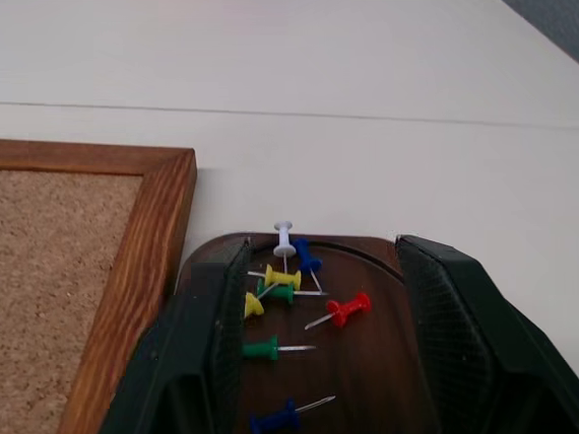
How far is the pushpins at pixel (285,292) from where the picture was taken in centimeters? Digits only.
14
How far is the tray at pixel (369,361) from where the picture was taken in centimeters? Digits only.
13
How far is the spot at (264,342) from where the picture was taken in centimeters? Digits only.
13
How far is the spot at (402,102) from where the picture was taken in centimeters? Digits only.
26
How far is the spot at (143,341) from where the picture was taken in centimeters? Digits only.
7
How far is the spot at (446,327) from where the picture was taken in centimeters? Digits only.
7
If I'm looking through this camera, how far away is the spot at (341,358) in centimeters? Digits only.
13
